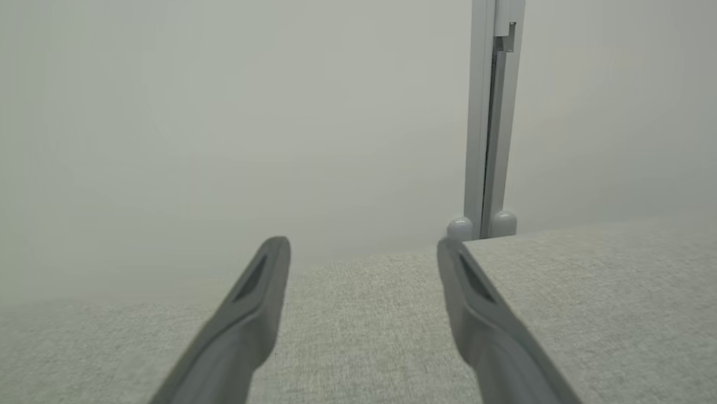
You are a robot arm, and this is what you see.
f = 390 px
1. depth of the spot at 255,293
Somewhere near 0.085 m.
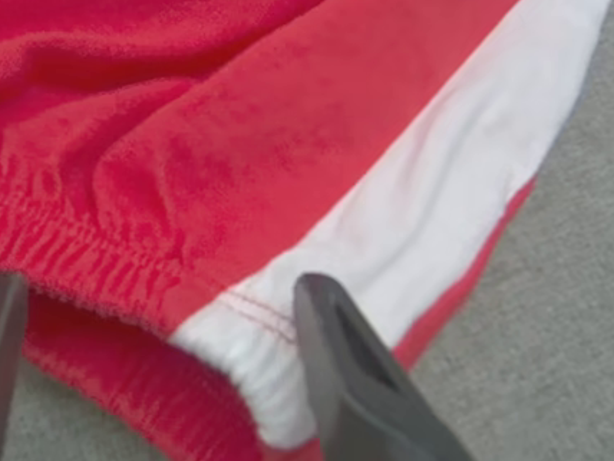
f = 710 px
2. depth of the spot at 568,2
Somewhere near 0.194 m.
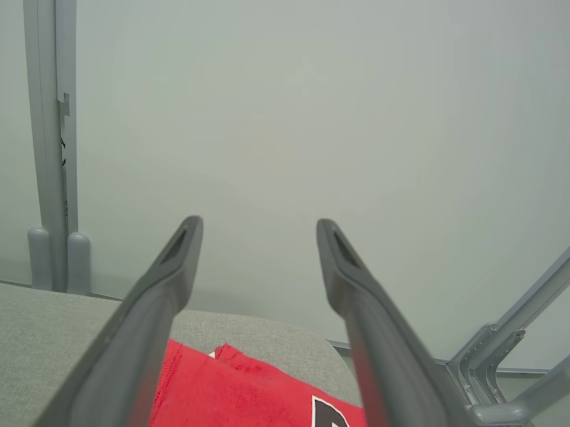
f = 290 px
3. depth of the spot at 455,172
Somewhere near 0.557 m.
